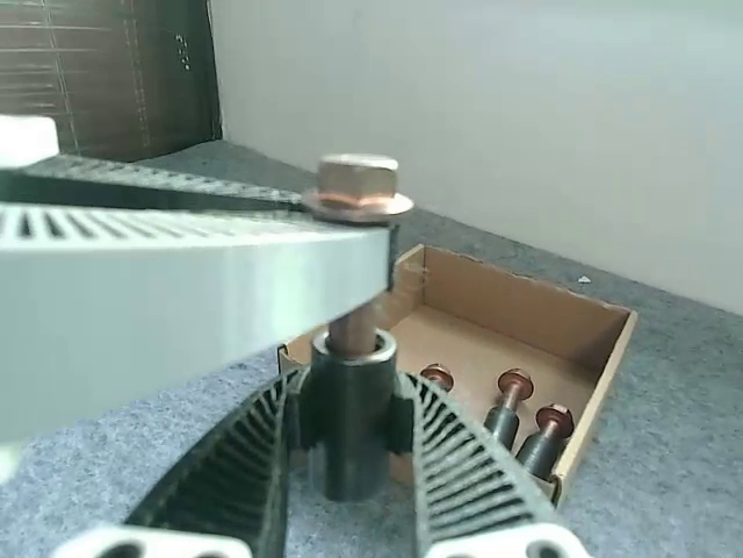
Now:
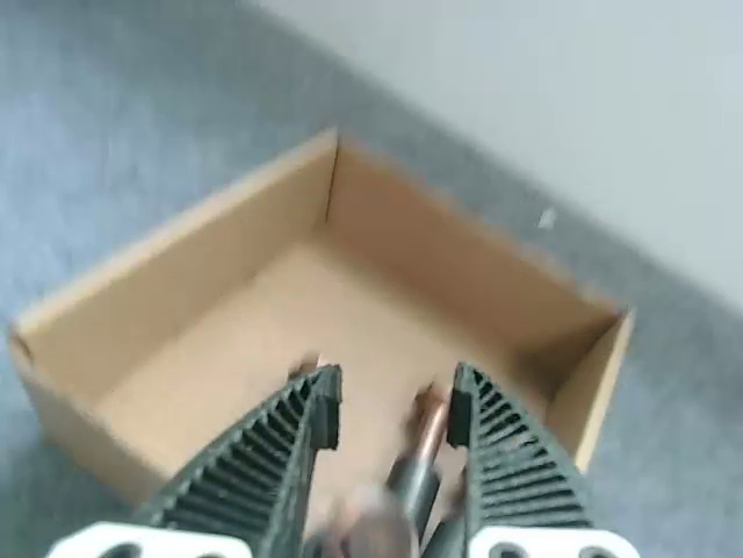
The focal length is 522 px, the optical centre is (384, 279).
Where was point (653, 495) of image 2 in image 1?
[686, 439]
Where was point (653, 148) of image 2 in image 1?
[646, 214]
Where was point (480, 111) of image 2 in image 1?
[518, 213]
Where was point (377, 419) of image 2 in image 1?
[478, 403]
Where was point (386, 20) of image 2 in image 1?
[440, 167]
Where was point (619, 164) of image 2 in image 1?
[627, 230]
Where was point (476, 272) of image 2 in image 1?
[528, 306]
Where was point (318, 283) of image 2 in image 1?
[424, 332]
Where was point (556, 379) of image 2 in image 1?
[602, 374]
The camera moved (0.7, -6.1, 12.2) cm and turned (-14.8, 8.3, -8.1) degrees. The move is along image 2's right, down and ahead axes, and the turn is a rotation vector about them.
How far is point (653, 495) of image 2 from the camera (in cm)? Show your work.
Same point in image 1: (686, 439)
Lens distortion: small
Without the rotation = (686, 439) rotated by (14.8, -8.3, 8.1) degrees = (567, 325)
Parallax in y = 325 - 495 = -170 px
Pixels from centre = 325 - 279 = 46 px
Depth = (focal length · move down - pixels from centre · move ahead) / parallax = (522 · (-6.1) - 46 · 12.2) / (-170) = (-3184.2 - 561.2) / (-170) = -3745.4 / (-170) = 22.0 cm
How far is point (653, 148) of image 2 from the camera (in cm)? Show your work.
Same point in image 1: (646, 214)
Lens distortion: small
Without the rotation = (646, 214) rotated by (14.8, -8.3, 8.1) degrees = (585, 112)
Parallax in x = 585 - 653 = -68 px
Pixels from centre = 585 - 384 = 201 px
Depth = (focal length · move right - pixels from centre · move ahead) / parallax = (522 · 0.7 - 201 · 12.2) / (-68) = (365.4 - 2452.2) / (-68) = -2086.8 / (-68) = 30.7 cm
